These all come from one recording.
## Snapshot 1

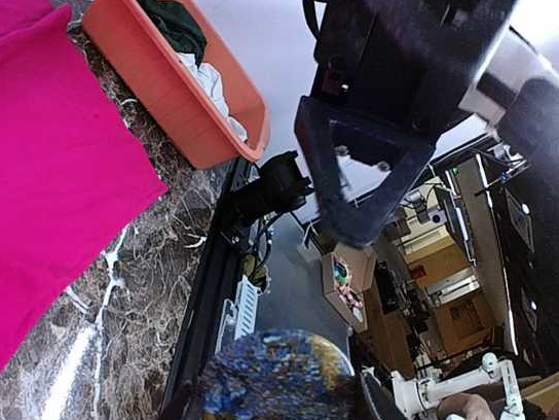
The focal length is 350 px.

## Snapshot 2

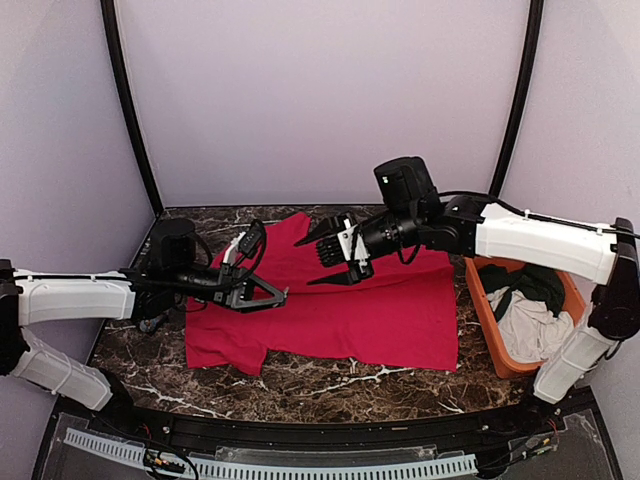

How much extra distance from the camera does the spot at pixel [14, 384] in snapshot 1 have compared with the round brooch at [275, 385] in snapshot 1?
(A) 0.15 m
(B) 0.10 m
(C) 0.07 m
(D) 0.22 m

B

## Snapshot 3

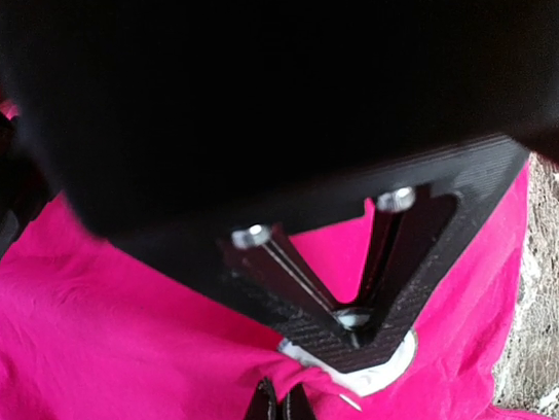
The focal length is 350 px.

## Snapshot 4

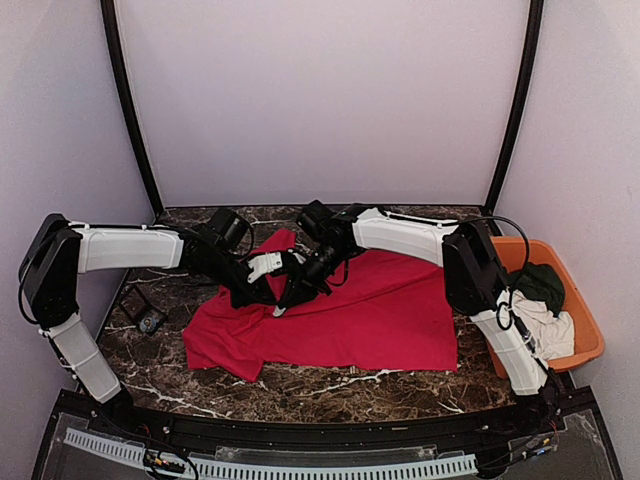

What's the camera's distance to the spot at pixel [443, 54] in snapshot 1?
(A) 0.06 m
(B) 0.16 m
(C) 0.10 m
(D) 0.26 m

A

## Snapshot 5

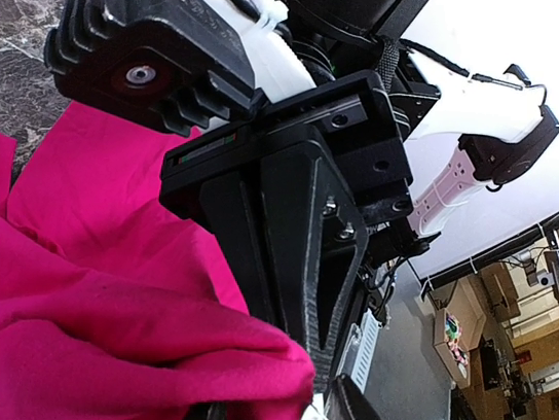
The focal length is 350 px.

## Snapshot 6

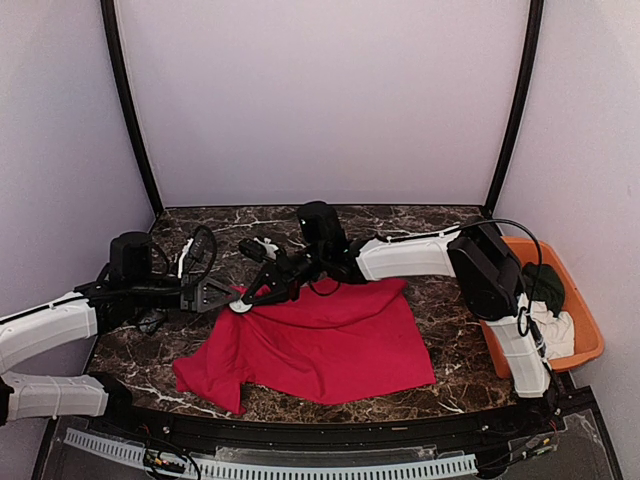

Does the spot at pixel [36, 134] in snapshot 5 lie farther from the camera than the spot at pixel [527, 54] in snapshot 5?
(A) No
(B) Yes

A

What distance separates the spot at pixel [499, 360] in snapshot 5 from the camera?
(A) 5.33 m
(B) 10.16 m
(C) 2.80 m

C

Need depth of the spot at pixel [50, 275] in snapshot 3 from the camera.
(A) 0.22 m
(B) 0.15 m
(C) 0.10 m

B

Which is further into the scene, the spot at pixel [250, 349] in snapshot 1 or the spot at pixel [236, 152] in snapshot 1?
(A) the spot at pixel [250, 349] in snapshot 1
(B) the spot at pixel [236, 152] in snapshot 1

B

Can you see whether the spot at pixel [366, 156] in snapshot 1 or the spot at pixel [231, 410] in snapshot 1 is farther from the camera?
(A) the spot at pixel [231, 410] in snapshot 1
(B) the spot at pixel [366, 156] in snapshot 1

B

